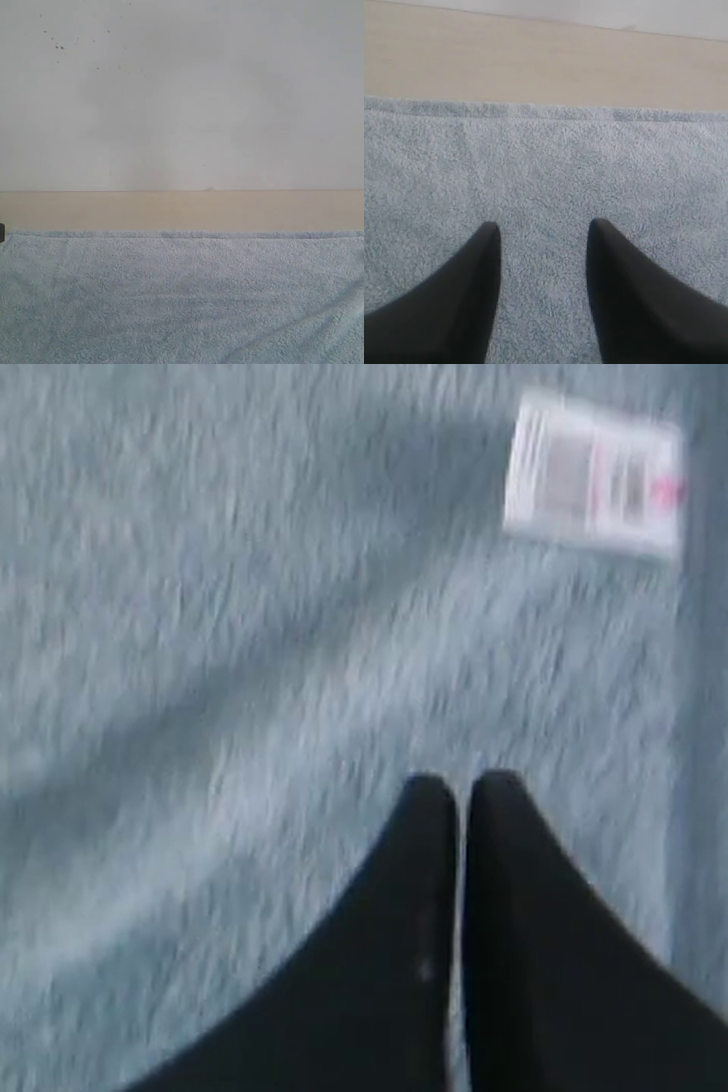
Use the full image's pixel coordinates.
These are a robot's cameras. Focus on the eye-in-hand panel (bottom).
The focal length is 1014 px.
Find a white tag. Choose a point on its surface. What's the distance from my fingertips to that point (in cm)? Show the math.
Where the fingertips would meet: at (463, 848), depth ≈ 12.0 cm
White tag: at (593, 476), depth ≈ 23.1 cm
Ahead = object depth - fingertip depth = 23.1 - 12.0 = 11.1 cm
Right of the fingertips ≈ 2.9 cm
Down from the fingertips ≈ -5.5 cm
Total distance = √(ahead² + right² + down²) = √(11.1² + 2.9² + (-5.5)²) = 12.7 cm
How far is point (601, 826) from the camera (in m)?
0.219
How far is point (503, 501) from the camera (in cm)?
23.5
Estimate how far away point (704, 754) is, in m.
0.220
